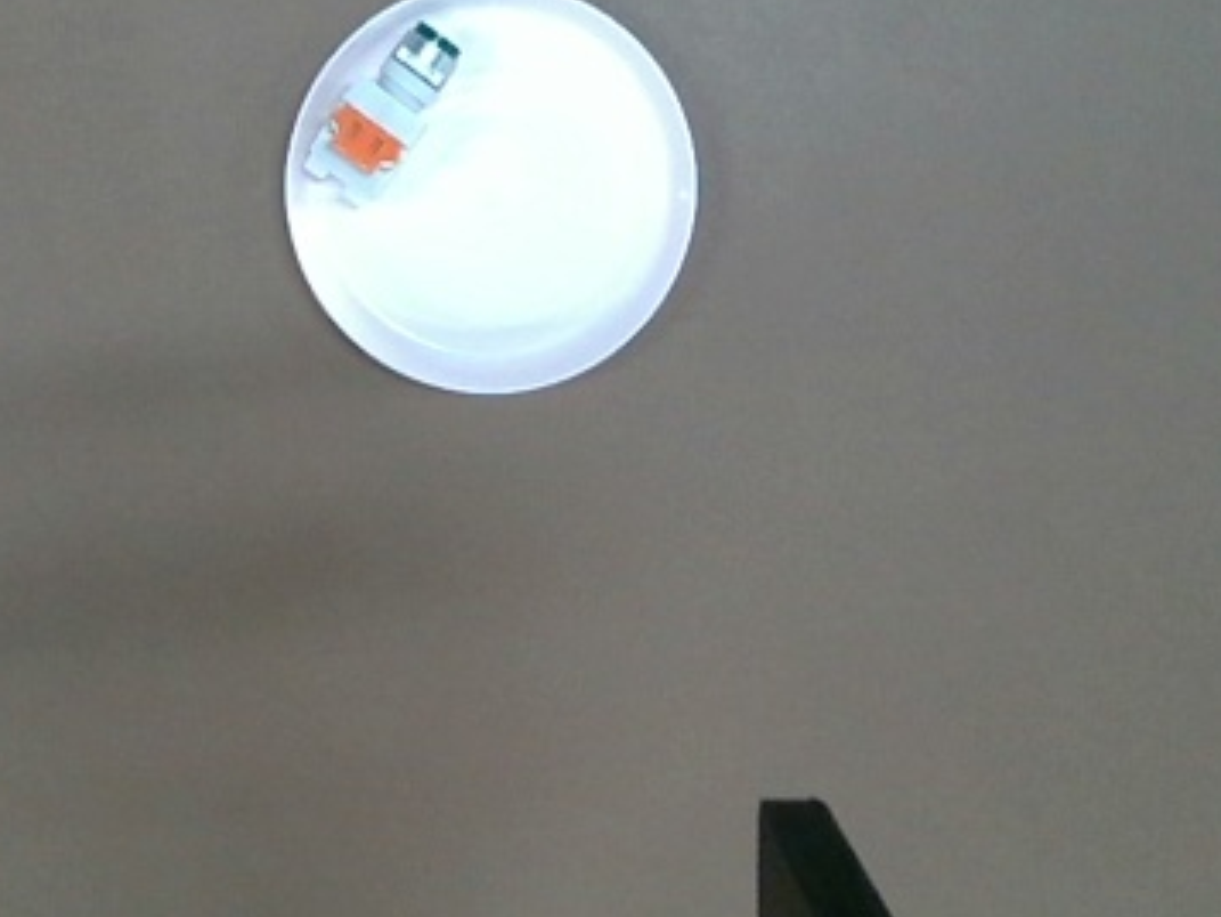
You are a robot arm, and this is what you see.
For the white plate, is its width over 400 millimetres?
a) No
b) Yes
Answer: a
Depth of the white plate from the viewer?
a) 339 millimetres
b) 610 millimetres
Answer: b
